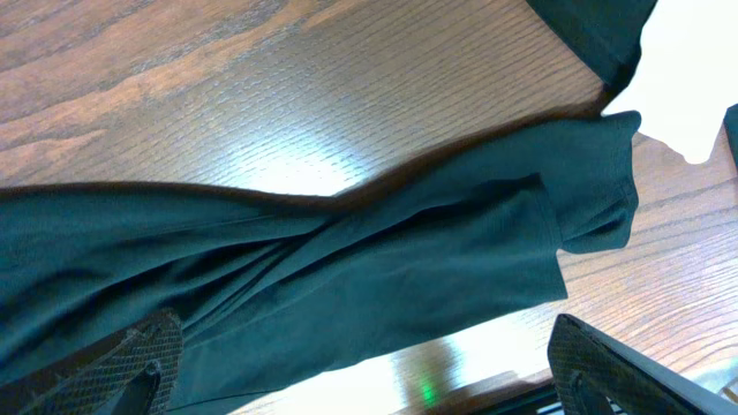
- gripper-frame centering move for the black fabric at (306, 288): 2 inches to the left / 4 inches down
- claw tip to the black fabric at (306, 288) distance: 7 inches
